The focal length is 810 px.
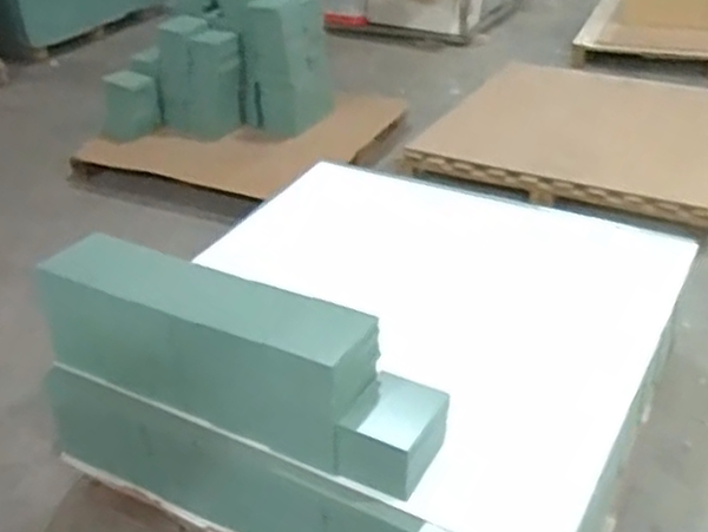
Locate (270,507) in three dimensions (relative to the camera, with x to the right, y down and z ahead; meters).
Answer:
(-0.169, 0.492, 1.632)

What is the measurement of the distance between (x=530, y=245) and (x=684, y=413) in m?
0.56

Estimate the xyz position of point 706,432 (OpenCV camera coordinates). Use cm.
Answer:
(87.3, 41.3, 201.6)

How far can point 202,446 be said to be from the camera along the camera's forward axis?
1.65 metres

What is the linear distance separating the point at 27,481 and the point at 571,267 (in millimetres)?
1426

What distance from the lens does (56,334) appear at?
166.6cm

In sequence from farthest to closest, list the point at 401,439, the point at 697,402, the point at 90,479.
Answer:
the point at 697,402 → the point at 90,479 → the point at 401,439

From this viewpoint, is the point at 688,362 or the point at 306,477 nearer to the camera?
the point at 306,477

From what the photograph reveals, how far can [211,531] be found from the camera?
1.68m

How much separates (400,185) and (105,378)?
103.0 cm

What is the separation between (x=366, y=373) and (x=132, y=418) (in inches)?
21.77

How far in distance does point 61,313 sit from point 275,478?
547mm

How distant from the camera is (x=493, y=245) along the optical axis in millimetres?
2147

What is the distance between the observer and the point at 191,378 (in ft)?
5.20

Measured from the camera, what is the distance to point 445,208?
7.320ft

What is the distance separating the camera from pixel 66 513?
178.5 centimetres

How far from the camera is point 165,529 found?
1.75m

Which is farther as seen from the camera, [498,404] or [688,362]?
[688,362]

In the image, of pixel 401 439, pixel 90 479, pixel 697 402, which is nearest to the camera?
pixel 401 439

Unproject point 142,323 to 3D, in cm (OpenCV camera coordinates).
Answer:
(-41.9, 11.4, 159.4)

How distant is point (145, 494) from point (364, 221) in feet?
3.13

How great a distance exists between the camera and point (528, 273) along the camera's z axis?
2087 mm

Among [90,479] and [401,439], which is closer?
[401,439]
